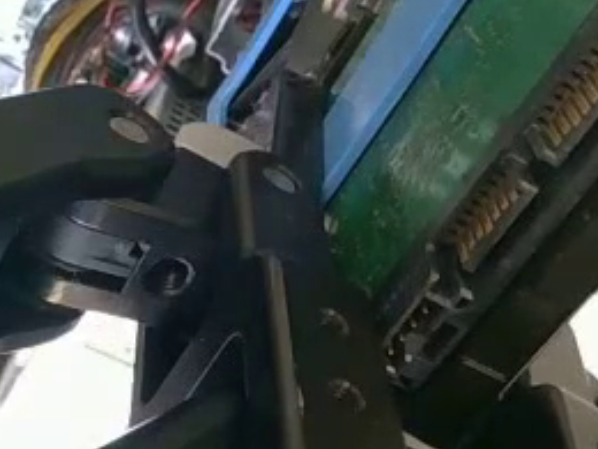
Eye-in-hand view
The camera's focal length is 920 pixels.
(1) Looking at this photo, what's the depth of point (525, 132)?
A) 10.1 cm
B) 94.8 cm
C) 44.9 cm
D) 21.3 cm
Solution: A)
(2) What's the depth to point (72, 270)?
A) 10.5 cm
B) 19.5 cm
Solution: A)
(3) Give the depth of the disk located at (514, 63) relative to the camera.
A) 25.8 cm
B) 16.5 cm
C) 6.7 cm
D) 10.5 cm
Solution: D)
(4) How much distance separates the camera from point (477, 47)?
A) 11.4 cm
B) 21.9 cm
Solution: A)
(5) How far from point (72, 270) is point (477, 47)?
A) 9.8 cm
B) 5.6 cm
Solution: B)
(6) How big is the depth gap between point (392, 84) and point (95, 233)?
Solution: 2.3 cm
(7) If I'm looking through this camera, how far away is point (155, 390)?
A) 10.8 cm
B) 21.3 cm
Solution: A)
